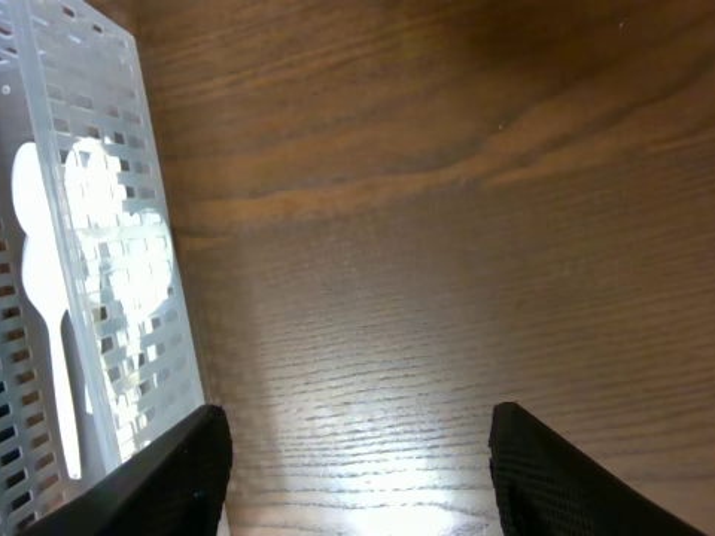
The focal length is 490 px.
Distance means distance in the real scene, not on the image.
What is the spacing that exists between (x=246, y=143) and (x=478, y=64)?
0.128 metres

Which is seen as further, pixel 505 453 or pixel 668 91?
pixel 668 91

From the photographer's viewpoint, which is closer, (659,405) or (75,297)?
(75,297)

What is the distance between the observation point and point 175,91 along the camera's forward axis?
0.883 ft

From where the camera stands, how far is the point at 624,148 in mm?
231

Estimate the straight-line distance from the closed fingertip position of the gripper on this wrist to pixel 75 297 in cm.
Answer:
15.5

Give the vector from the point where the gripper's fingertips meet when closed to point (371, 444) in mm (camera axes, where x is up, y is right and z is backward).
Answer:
(-66, 9, -180)

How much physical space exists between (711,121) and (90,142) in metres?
0.291

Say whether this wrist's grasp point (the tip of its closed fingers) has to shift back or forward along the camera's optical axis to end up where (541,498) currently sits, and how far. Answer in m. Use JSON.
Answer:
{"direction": "back", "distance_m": 0.023}

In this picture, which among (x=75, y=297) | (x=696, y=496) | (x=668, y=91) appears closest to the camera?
(x=75, y=297)

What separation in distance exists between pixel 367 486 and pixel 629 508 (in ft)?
0.798

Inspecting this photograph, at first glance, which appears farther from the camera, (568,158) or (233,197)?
(233,197)

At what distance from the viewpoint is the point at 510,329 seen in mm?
252

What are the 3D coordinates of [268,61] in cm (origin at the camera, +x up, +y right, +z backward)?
(11.1, -4.8, -25.8)

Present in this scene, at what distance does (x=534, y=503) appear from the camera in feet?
0.248

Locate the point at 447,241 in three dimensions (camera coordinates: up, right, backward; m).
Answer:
(0.014, 0.047, -0.252)

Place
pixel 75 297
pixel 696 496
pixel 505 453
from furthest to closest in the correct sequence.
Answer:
pixel 696 496 → pixel 75 297 → pixel 505 453

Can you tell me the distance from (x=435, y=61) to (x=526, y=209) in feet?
0.285

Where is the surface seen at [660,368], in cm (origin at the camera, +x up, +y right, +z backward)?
(-5.0, 15.1, -24.1)

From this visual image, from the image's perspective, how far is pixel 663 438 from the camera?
24.5cm

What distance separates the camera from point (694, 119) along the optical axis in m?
0.224

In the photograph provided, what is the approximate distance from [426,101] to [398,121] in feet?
0.056

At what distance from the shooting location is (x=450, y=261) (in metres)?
0.253

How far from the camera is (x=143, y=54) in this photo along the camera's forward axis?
270mm

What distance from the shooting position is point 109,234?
233mm

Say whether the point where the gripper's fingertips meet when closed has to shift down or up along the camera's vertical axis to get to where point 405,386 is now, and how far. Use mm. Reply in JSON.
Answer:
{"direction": "down", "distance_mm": 31}

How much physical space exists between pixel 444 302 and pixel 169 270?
15.5 centimetres
